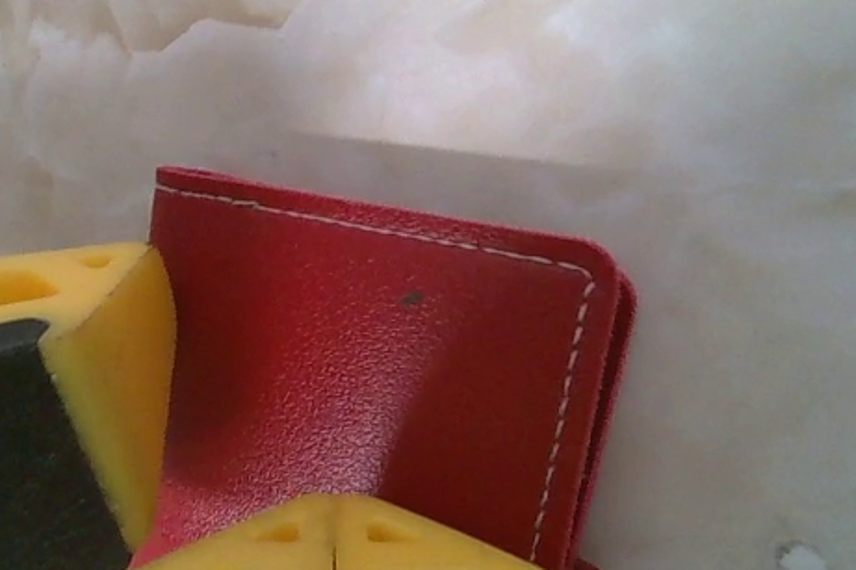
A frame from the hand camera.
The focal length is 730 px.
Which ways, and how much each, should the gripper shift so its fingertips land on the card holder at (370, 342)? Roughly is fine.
Right by 0 cm, then up by 2 cm, then forward by 2 cm
